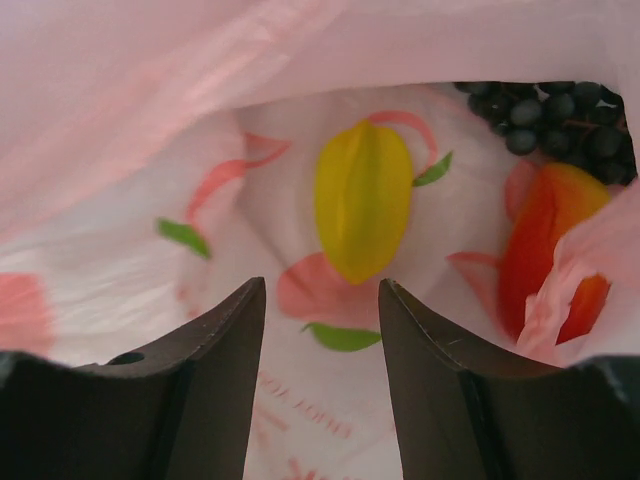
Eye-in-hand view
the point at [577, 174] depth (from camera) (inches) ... 9.0
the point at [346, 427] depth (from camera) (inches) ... 10.0
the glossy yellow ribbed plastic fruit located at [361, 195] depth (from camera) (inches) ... 8.8
